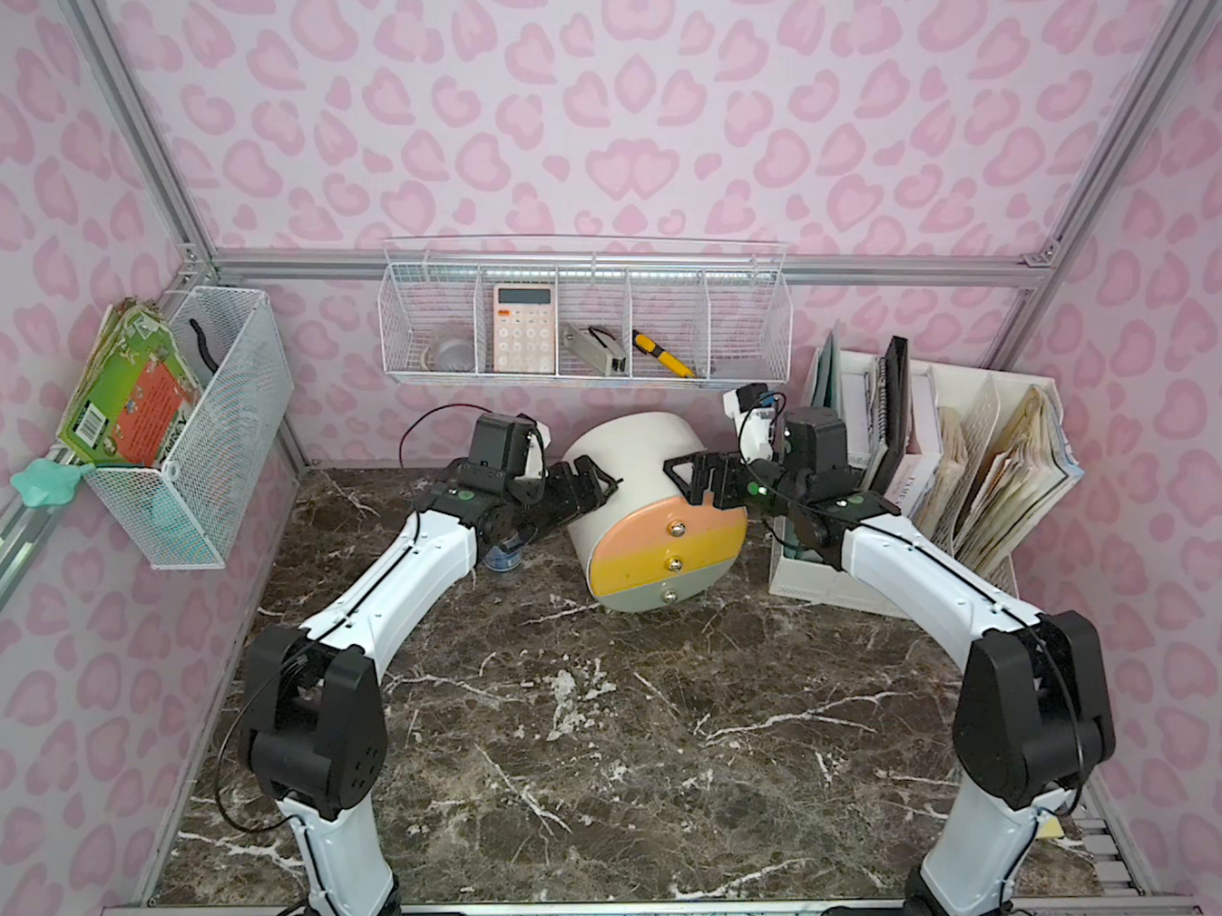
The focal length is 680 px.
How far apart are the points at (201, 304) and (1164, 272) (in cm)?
121.7
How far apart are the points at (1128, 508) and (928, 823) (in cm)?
48.3
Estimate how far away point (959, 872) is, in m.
0.613
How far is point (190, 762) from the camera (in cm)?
93.7
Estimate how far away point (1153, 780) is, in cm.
83.8
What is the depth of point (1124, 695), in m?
0.879
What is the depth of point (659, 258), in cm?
97.4
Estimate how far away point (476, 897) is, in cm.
78.9
